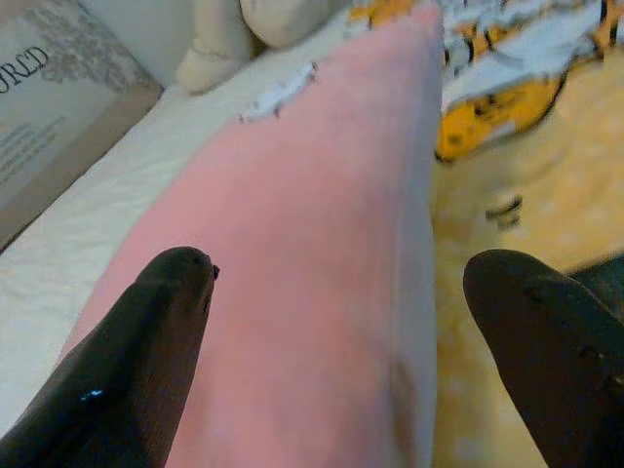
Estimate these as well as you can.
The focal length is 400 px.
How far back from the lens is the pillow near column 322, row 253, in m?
0.168

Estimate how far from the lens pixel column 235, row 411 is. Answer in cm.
13.3

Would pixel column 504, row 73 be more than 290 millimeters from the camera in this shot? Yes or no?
Yes.

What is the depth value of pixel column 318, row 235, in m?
0.173

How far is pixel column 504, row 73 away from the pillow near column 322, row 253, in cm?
38.3

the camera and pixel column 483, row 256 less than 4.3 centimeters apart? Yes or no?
No.

